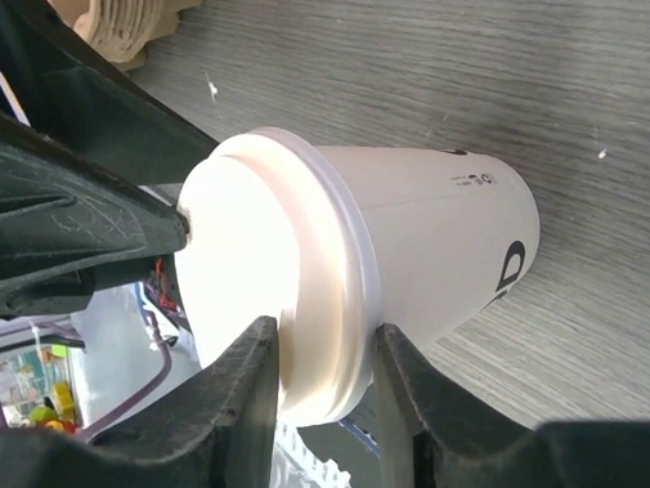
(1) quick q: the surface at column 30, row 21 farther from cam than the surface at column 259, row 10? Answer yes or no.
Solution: no
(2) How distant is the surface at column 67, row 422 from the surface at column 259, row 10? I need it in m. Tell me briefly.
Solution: Somewhere around 0.844 meters.
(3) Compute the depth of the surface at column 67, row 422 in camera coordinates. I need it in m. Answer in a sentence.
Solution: Its depth is about 0.932 meters.
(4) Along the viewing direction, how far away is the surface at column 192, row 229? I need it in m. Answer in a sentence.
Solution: That's 0.177 meters.
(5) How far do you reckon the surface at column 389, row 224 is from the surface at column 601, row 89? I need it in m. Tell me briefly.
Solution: About 0.098 meters apart.
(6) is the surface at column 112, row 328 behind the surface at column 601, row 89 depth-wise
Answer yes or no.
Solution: yes
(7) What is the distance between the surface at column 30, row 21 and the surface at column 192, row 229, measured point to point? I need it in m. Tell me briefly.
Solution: Estimated: 0.096 meters.
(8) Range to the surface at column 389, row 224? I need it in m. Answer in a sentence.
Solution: The surface at column 389, row 224 sits about 0.149 meters away.
